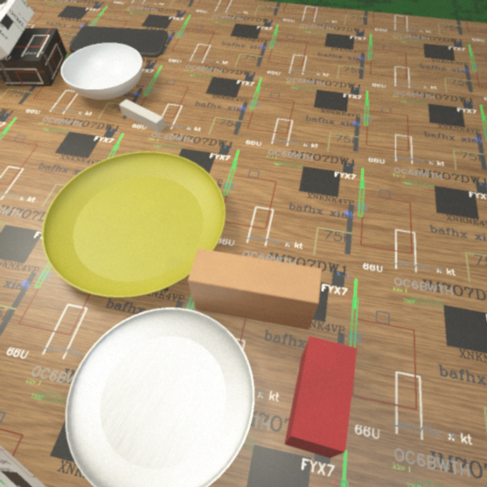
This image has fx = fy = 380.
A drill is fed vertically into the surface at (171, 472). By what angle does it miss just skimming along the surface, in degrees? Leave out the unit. 74
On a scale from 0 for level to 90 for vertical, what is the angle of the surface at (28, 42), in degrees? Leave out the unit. 0
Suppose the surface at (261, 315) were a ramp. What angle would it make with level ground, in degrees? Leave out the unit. 90
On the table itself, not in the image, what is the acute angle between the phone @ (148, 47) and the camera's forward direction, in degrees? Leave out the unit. 83
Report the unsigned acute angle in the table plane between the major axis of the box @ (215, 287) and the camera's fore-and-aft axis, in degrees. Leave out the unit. 78
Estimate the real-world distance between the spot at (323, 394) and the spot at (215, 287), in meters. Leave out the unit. 0.13
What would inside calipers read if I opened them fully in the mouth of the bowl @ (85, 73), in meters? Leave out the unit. 0.11
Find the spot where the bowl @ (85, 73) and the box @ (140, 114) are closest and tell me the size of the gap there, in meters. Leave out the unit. 0.01
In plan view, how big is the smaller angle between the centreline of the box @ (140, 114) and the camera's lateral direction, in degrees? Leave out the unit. 35
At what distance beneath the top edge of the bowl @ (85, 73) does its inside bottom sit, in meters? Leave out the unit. 0.03
